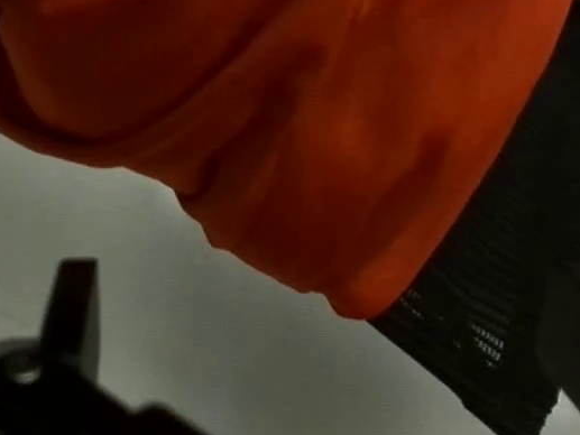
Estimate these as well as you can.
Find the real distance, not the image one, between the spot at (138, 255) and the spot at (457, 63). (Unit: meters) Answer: 0.928 meters
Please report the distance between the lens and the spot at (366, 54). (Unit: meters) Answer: 0.353 meters
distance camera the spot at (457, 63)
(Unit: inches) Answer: 15.1 inches
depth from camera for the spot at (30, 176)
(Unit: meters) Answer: 1.186 meters
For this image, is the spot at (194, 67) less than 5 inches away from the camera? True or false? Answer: false
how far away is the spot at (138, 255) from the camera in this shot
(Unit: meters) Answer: 1.249 meters
